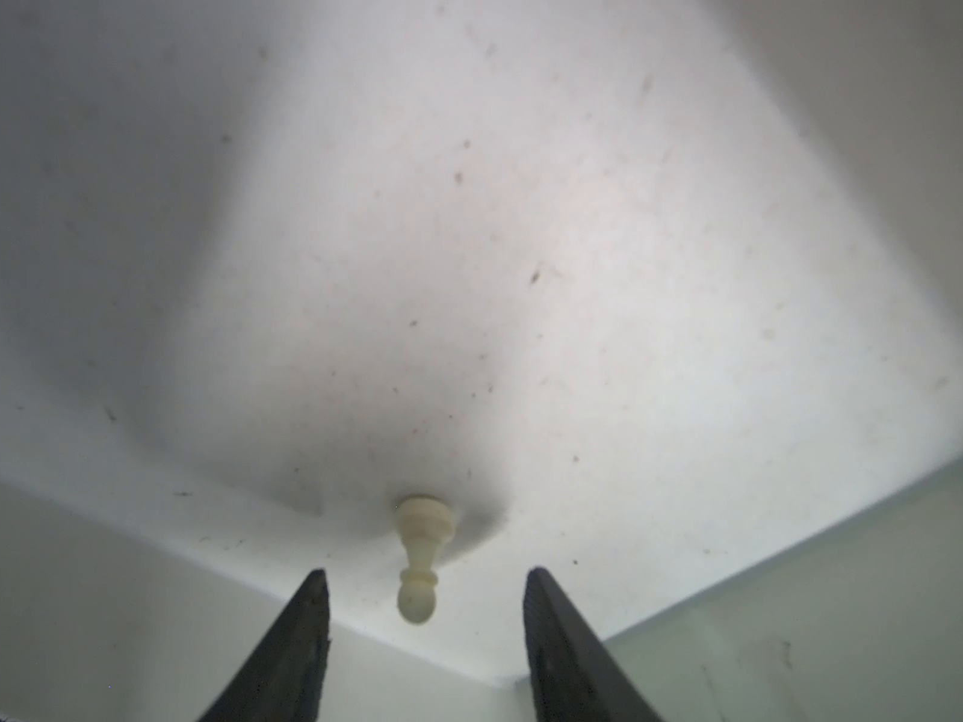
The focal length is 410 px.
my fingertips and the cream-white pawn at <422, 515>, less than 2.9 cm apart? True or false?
true
